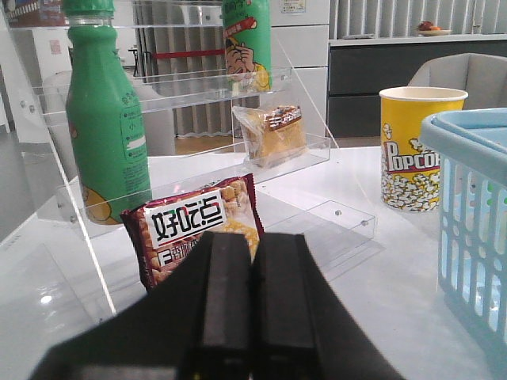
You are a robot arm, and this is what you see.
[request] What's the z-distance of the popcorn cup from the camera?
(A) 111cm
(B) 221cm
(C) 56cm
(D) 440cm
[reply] C
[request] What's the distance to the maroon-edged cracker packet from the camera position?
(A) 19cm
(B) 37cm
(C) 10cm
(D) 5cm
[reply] B
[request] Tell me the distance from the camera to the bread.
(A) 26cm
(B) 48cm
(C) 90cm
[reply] B
